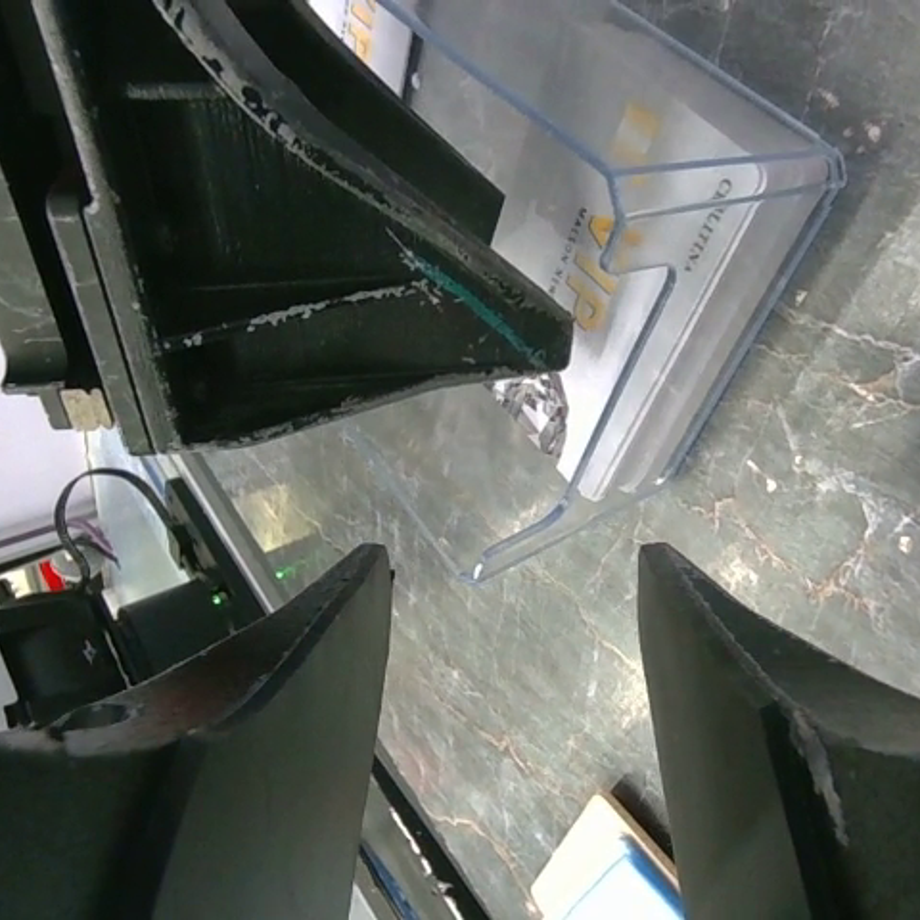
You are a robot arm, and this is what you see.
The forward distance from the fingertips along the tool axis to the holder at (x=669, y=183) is 0.058 m.
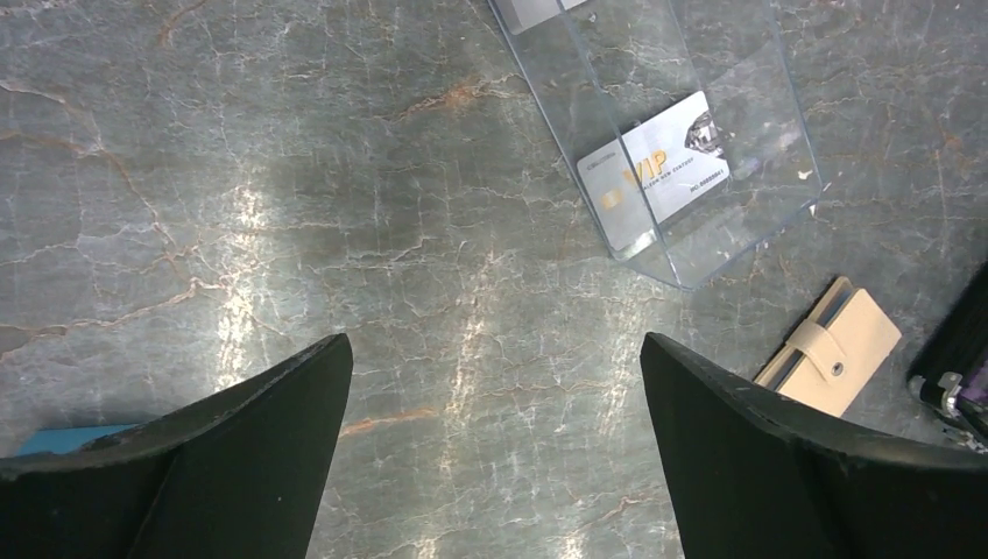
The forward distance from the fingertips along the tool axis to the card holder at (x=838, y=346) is 0.101 m.
